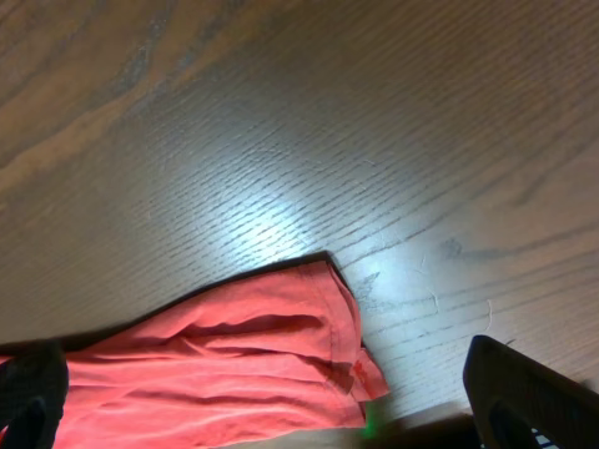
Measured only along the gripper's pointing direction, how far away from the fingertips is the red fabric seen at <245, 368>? 178 millimetres
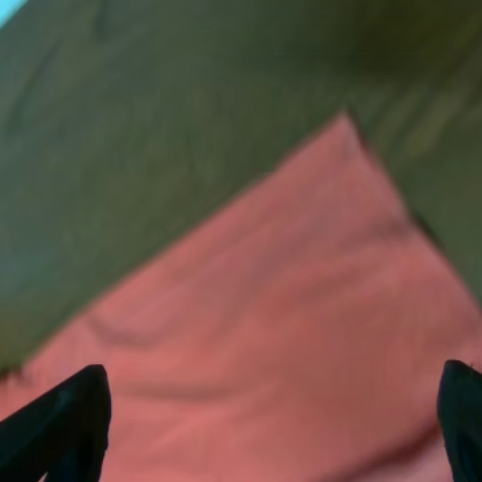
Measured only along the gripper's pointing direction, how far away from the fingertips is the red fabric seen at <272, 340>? 197 millimetres
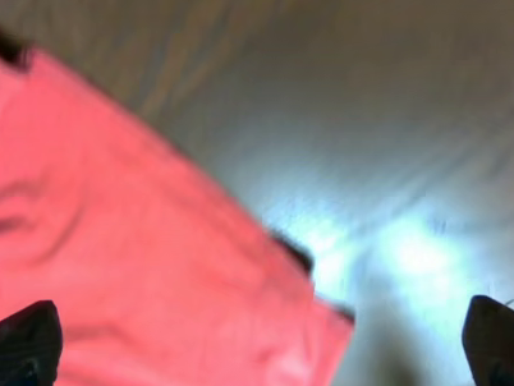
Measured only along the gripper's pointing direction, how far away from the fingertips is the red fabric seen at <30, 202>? 230 millimetres
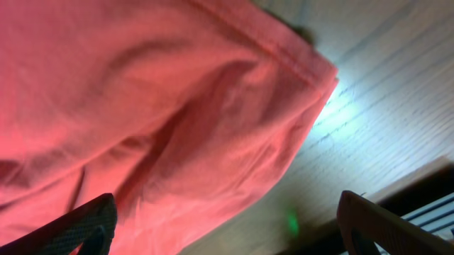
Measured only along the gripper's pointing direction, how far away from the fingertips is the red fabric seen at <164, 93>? 99 millimetres
